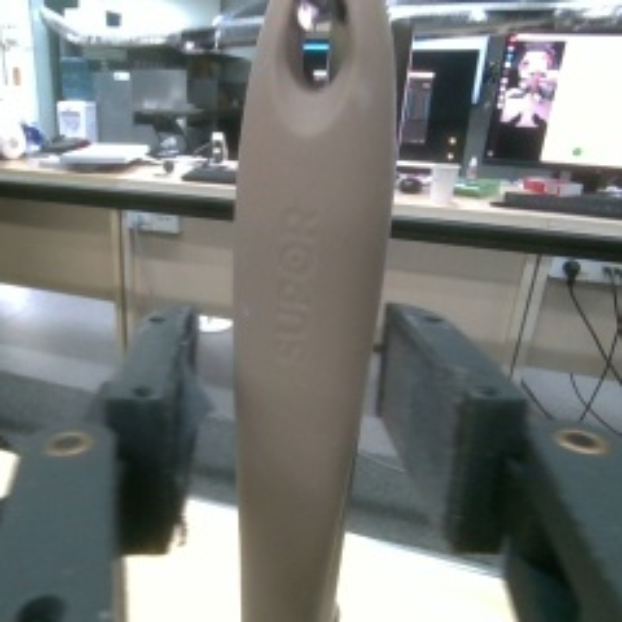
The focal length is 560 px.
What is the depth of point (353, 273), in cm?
9.0
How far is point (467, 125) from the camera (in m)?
1.76
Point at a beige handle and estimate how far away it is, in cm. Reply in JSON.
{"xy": [317, 159], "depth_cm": 8.5}
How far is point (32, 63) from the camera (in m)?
3.03
